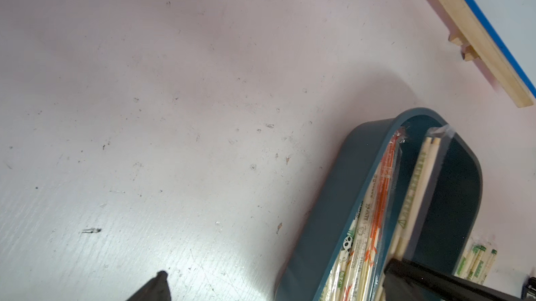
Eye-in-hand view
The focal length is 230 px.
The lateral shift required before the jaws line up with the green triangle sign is 11.0 cm to the right.
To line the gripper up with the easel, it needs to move 22.5 cm to the right.
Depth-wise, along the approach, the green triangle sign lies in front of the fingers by 8.9 cm.
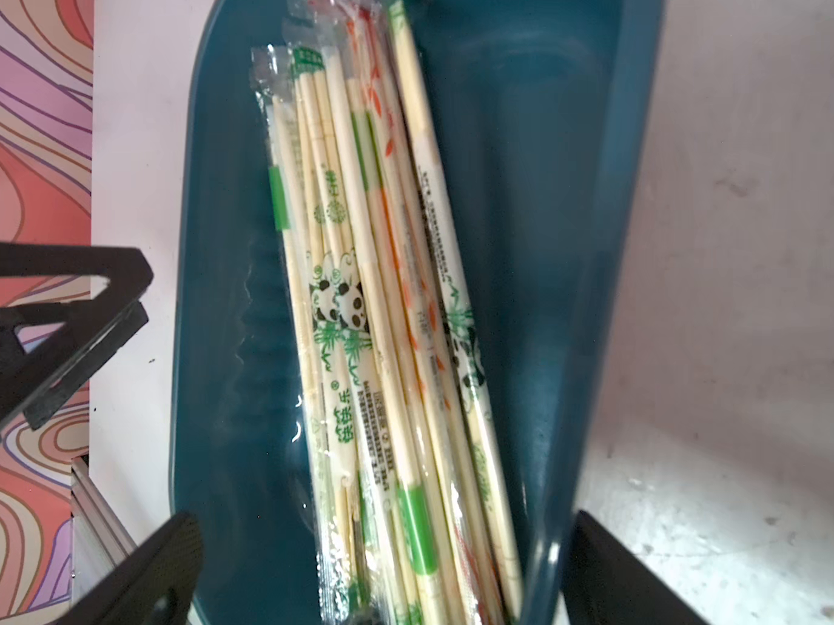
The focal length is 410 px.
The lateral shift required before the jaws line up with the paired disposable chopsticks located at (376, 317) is 0.4 cm to the left.
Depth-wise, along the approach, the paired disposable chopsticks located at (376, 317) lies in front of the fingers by 6.7 cm.
